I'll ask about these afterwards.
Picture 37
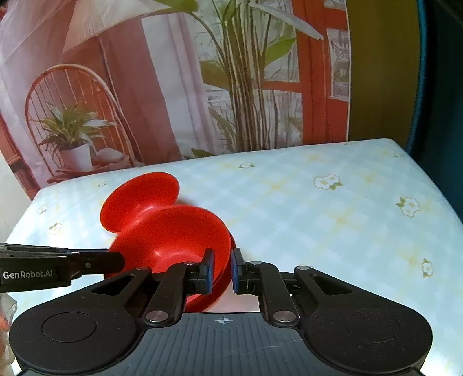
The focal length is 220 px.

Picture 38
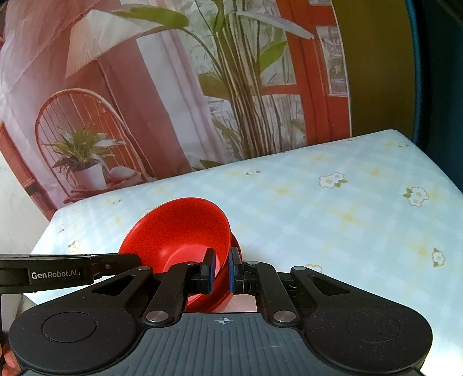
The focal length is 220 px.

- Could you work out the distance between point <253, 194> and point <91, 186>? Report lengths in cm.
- About 54.6 cm
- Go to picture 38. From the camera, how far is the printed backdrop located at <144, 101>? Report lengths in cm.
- About 42.0 cm
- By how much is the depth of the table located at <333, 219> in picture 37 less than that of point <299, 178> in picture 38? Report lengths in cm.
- 8.0 cm
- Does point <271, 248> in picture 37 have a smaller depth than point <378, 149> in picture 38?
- Yes
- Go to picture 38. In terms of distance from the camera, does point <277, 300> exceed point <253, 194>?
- No
